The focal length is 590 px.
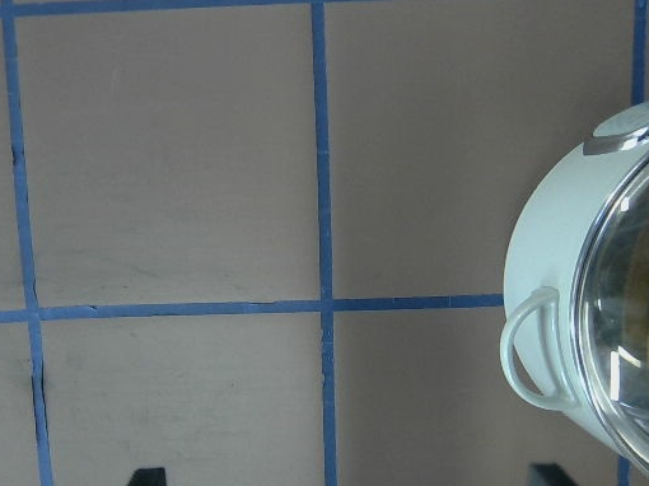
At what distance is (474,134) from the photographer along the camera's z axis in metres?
0.46

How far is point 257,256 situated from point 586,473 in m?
0.32

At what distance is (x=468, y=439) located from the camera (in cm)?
48.3

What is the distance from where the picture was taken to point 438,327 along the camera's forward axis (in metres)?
0.47

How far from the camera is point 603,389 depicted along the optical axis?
0.34m

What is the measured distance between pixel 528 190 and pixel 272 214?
0.658ft

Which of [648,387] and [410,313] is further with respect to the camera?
[410,313]

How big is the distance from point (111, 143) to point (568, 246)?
33.9 cm

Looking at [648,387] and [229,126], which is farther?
[229,126]

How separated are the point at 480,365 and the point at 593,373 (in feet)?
0.47

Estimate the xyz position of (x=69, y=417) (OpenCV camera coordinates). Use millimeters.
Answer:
(-213, 146, 477)

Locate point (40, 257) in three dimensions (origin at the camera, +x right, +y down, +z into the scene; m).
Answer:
(-0.230, 0.012, 0.466)

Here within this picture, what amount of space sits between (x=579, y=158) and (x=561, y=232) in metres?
0.07

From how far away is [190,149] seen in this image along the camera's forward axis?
1.513ft

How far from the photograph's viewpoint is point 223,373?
476 mm

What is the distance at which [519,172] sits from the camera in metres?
0.47

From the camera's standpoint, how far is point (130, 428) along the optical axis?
479 mm

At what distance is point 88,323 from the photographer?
1.546ft

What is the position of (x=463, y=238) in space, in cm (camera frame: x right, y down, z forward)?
(11.0, -0.3, 47.0)

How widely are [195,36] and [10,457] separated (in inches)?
14.93
